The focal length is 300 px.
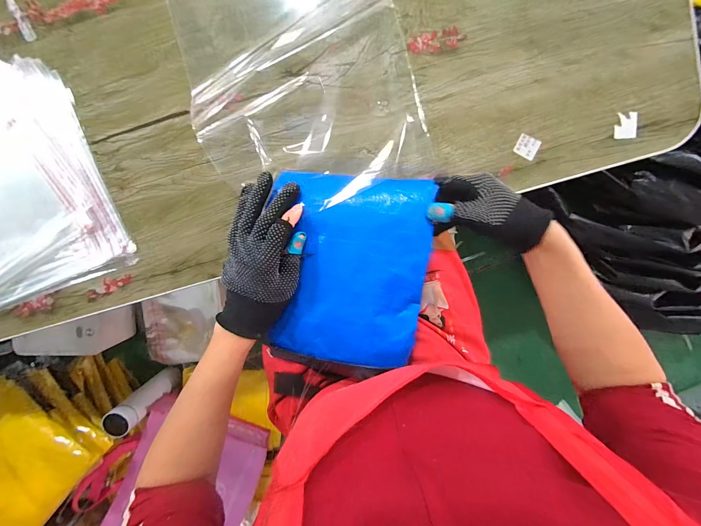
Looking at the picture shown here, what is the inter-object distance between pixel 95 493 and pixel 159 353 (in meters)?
0.317

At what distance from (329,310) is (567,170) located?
376mm

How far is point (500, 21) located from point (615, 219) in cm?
44.9

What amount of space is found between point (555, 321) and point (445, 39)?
0.377 metres

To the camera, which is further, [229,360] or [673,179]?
[673,179]

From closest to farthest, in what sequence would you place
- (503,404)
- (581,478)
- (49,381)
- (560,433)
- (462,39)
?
(581,478) < (560,433) < (503,404) < (462,39) < (49,381)

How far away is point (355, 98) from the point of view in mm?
388

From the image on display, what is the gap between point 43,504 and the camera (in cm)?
57.9

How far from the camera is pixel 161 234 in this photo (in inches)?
15.90

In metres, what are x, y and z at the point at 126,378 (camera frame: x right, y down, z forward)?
(-0.647, 0.333, 0.864)

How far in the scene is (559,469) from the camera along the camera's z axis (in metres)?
0.196

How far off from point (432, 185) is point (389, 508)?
0.923 ft

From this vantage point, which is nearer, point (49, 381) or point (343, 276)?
point (343, 276)

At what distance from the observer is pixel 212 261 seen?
1.365 feet

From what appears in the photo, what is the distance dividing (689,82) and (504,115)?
0.245m

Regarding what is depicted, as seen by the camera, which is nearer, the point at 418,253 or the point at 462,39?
the point at 418,253

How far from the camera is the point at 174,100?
0.388 meters

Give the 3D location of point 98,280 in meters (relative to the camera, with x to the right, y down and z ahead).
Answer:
(-0.345, 0.023, 0.410)

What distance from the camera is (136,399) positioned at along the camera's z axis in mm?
731

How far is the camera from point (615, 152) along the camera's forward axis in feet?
1.334

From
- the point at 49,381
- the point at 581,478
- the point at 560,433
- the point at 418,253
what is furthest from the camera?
the point at 49,381

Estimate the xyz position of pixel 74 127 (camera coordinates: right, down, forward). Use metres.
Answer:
(-0.361, -0.177, 0.392)

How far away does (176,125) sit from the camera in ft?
1.284
